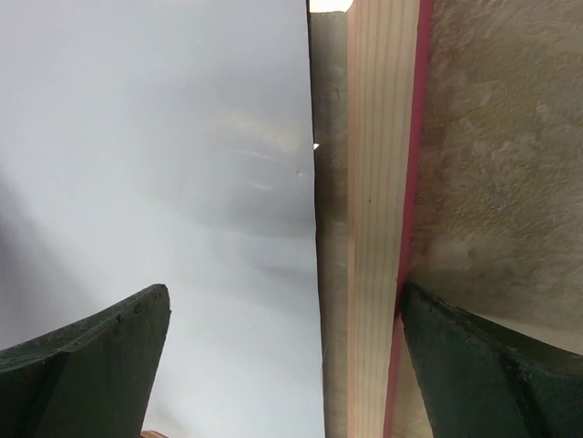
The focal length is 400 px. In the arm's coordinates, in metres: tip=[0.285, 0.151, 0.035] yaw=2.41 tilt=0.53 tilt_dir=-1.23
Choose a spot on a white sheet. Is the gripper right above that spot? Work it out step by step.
White sheet: at (106, 157)
Where the gripper would land: (306, 264)
Error right in the image ≈ -0.103 m
Error up in the image ≈ 0.028 m
Image right, in the arm's axes = (cos(yaw), sin(yaw)) = (cos(2.41), sin(2.41)) = (-0.744, 0.668)
Image up, in the arm's axes = (-sin(yaw), cos(yaw)) = (-0.668, -0.744)
Move = error right * image right + error up * image up = -0.103 * (-0.744, 0.668) + 0.028 * (-0.668, -0.744) = (0.058, -0.090) m
Target = tip + move = (0.285, 0.151) + (0.058, -0.090) = (0.343, 0.061) m
Length of the move = sqrt(0.058^2 + (-0.090)^2) = 0.107 m
Lined up (within 0.02 m)? 0.107 >= 0.02, so no
